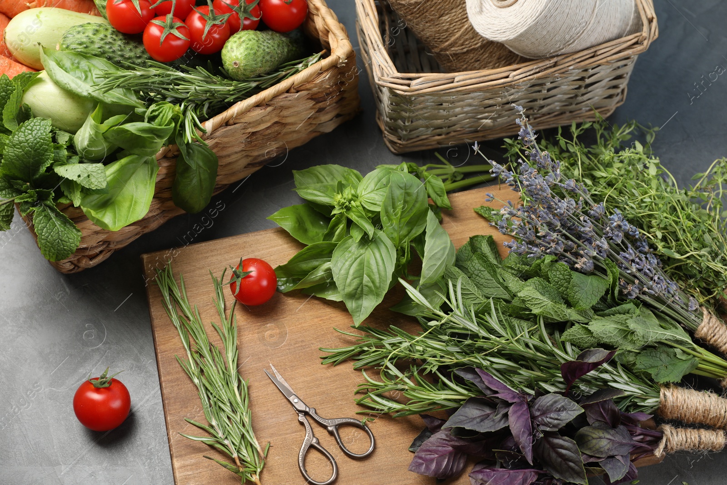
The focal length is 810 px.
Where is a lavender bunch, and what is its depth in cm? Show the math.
Location: (585, 232)
Edges: (475, 145), (713, 331)
Apparent size = sqrt((713 - 475)^2 + (331 - 145)^2) = 302 px
Actual size: about 18.4 cm
Depth = focal length * actual size / apparent size = 810 * 18.4 / 302 = 49.4 cm
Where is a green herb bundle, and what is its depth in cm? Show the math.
Location: (366, 230)
Edges: (277, 270), (489, 178)
Apparent size = sqrt((489 - 277)^2 + (270 - 178)^2) = 231 px
Actual size: about 14.8 cm
Depth = focal length * actual size / apparent size = 810 * 14.8 / 231 = 51.9 cm
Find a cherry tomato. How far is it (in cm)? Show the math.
Location: (102, 403)
Edges: (78, 419), (126, 386)
Apparent size = sqrt((126 - 78)^2 + (419 - 386)^2) = 58 px
Actual size: about 3.7 cm
Depth = focal length * actual size / apparent size = 810 * 3.7 / 58 = 51.7 cm
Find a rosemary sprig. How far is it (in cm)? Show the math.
Location: (196, 88)
Edges: (98, 88), (321, 57)
Apparent size = sqrt((321 - 98)^2 + (88 - 57)^2) = 225 px
Actual size: about 14.1 cm
Depth = focal length * actual size / apparent size = 810 * 14.1 / 225 = 50.8 cm
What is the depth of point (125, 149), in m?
0.475
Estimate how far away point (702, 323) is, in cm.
50.0
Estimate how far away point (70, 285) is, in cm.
57.2
